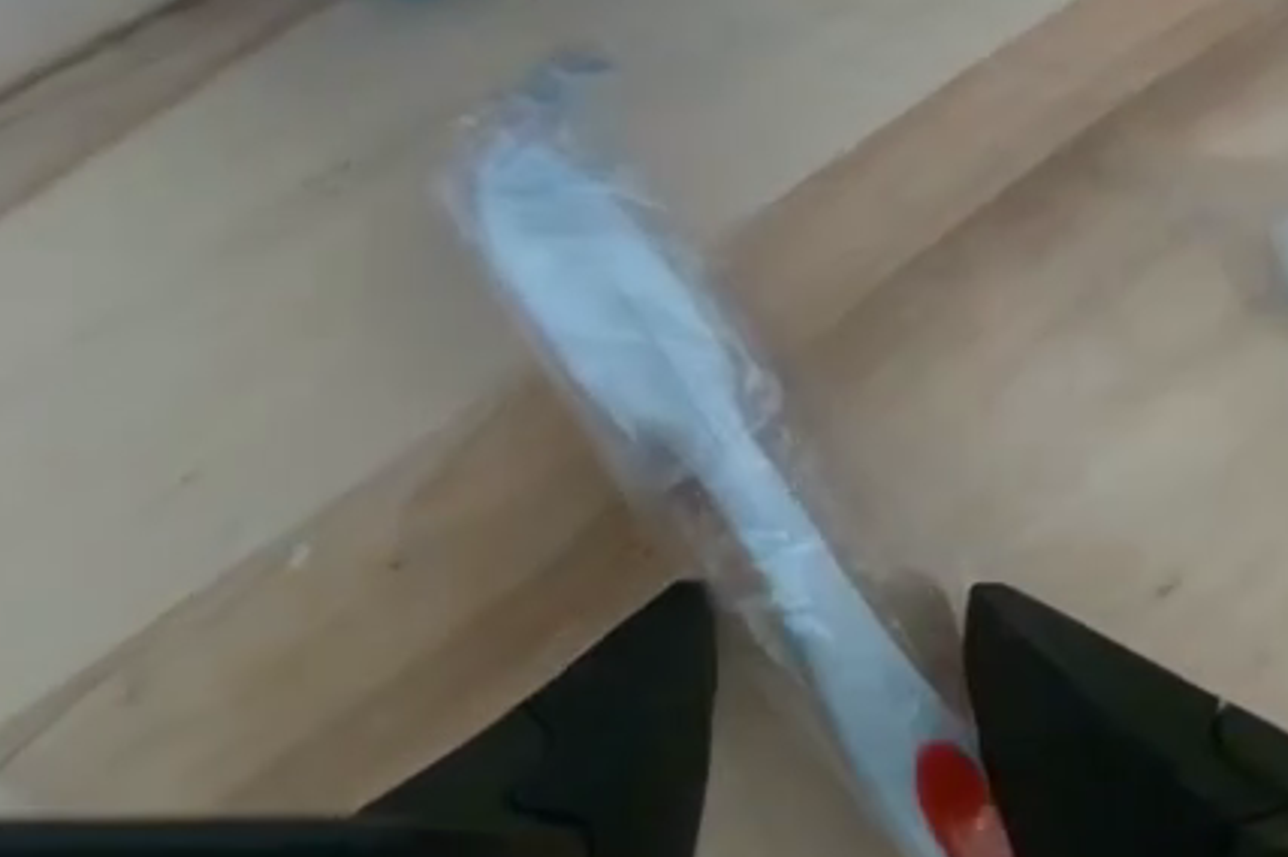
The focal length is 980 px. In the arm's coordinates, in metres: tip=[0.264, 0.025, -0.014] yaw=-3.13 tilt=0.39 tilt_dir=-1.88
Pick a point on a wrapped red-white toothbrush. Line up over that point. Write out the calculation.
Wrapped red-white toothbrush: at (722, 487)
Spot straight below the gripper: (846, 636)
Error right in the image ≈ -0.015 m
Error up in the image ≈ 0.016 m
Image right, in the arm's axes = (cos(yaw), sin(yaw)) = (cos(-3.13), sin(-3.13)) = (-1.000, -0.012)
Image up, in the arm's axes = (-sin(yaw), cos(yaw)) = (0.012, -1.000)
Move = error right * image right + error up * image up = -0.015 * (-1.000, -0.012) + 0.016 * (0.012, -1.000) = (0.015, -0.016) m
Target = tip + move = (0.264, 0.025) + (0.015, -0.016) = (0.279, 0.009) m
Length of the move = sqrt(0.015^2 + (-0.016)^2) = 0.022 m
Lined up before the move (within 0.02 m)? 0.022 >= 0.02, so no
